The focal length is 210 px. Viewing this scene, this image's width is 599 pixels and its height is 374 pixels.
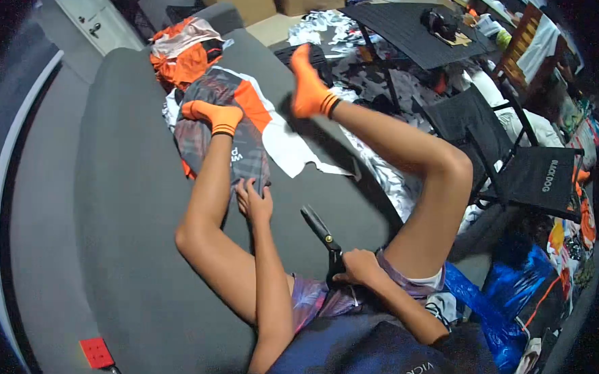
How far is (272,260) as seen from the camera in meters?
0.418

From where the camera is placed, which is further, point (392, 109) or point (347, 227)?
point (392, 109)

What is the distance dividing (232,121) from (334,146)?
33.8 cm

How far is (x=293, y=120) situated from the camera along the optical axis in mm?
612

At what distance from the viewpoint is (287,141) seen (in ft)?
2.002

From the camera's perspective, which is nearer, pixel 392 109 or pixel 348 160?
pixel 348 160

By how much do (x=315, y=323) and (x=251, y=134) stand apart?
55.5 cm

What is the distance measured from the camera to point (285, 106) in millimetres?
630

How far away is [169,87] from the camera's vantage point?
72.6cm

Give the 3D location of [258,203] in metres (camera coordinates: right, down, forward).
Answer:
(-0.103, 0.042, 0.516)

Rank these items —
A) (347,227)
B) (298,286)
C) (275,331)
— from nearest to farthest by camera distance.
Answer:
(275,331)
(298,286)
(347,227)

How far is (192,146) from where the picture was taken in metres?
0.629

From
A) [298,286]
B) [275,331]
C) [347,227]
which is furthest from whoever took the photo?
[347,227]

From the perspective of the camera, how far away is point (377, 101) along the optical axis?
3.412 ft

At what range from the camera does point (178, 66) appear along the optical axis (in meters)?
0.668

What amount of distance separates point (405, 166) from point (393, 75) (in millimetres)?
964

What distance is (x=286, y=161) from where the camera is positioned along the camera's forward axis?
0.593 metres

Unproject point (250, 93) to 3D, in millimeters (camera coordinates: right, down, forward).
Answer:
(-172, -336, 672)

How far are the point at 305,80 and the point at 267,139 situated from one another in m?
0.213

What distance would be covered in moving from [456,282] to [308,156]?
0.607 meters

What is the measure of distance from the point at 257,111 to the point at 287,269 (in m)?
0.496

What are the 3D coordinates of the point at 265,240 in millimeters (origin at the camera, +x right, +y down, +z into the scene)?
(-74, 117, 444)
